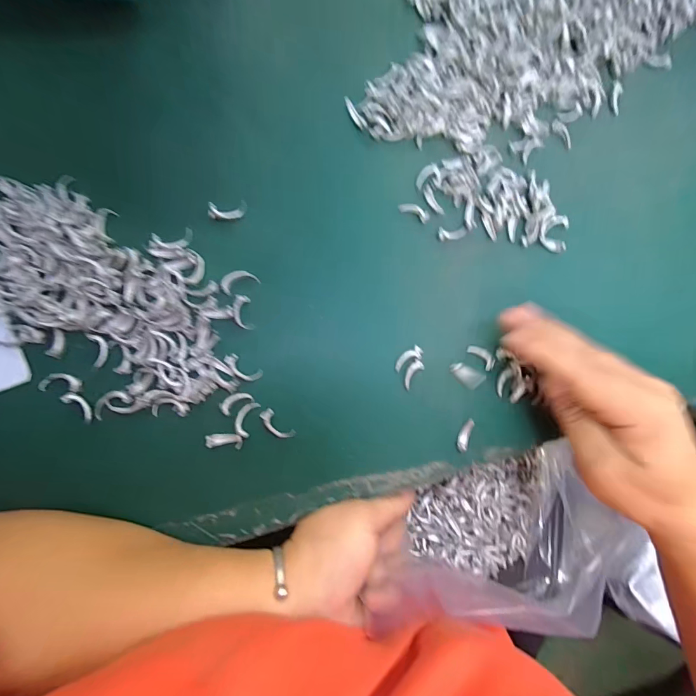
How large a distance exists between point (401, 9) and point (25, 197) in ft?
0.92

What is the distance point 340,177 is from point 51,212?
0.589 feet

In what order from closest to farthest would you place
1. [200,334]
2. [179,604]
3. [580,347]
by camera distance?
[179,604] < [580,347] < [200,334]

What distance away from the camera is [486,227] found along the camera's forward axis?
0.857 ft

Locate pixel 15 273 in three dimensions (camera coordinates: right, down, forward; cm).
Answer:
(-19.6, -4.4, 21.9)

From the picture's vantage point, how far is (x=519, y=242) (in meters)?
0.27

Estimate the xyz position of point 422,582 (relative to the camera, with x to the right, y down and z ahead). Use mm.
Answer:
(54, 168, 268)

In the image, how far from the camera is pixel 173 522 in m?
0.23

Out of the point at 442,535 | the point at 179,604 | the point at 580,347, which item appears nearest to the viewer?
the point at 179,604

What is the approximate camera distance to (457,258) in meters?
0.26

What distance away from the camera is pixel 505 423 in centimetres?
25.7

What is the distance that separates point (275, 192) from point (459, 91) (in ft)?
0.48

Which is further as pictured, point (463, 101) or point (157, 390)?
point (463, 101)

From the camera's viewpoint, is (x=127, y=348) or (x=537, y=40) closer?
(x=127, y=348)

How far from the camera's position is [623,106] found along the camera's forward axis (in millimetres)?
288

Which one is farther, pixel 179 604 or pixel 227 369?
pixel 227 369

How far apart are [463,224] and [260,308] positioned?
15.2 cm

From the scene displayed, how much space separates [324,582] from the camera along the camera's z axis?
0.20 m

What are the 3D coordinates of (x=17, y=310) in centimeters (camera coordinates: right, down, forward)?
(-19.5, -2.2, 21.9)

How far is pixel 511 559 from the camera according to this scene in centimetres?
32.0

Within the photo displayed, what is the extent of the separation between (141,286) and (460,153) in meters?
0.23

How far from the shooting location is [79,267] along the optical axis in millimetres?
221

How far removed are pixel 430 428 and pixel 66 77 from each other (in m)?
0.47
